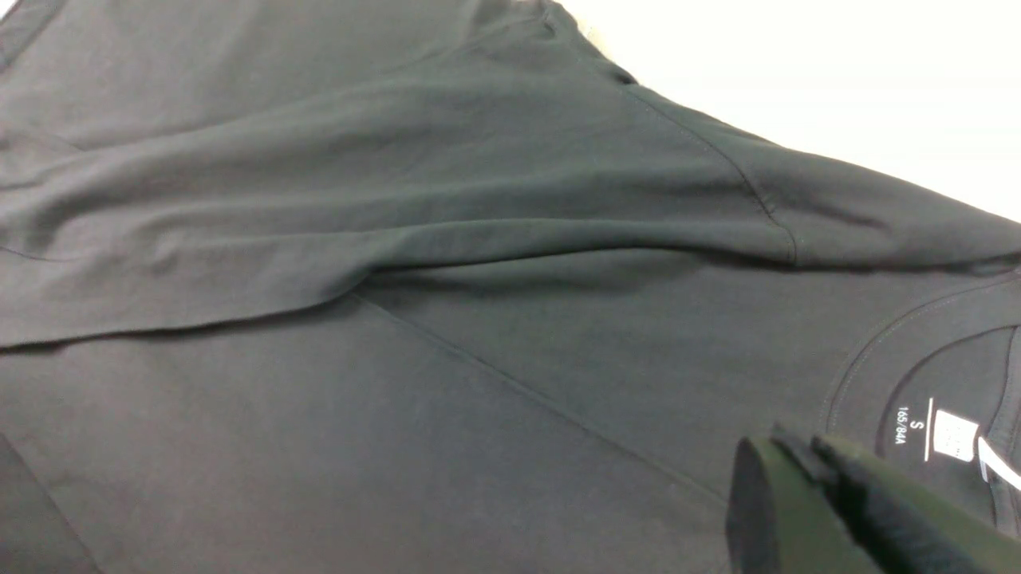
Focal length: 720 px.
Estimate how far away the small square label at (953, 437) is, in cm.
33.2
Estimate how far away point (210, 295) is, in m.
0.391
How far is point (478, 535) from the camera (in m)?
0.324
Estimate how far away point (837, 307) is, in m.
0.363
